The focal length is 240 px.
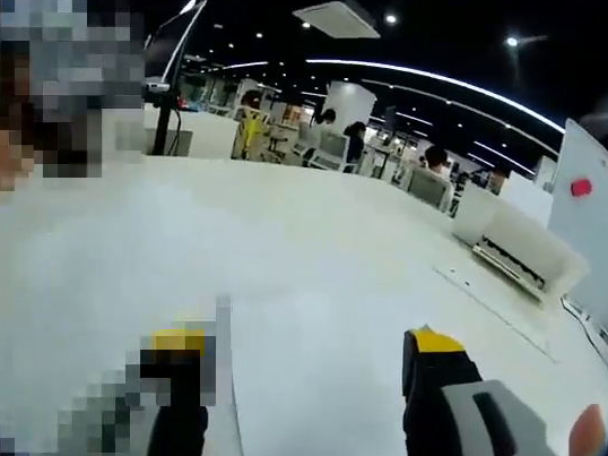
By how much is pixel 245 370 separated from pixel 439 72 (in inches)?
173.38

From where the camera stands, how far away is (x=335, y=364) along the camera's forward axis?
0.126m

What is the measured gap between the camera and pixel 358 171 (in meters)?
3.312

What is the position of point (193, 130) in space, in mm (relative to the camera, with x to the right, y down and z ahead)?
(-861, -758, 1601)

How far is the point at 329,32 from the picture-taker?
266.0cm

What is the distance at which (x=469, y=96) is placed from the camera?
10.723ft

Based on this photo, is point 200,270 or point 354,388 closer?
point 354,388

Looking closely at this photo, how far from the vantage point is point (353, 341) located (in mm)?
149

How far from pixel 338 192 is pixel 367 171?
10.033ft

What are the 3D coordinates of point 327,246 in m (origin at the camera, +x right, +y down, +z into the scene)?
(0.026, 0.021, 0.269)

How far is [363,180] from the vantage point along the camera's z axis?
80.0 cm

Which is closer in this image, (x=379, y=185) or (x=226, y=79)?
(x=379, y=185)

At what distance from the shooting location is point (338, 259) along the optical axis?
24.8 centimetres

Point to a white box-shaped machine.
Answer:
(519, 248)

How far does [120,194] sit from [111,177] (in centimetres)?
6.8

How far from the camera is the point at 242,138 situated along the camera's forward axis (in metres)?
2.285

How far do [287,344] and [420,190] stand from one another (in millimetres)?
2239

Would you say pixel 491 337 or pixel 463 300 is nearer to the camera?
pixel 491 337
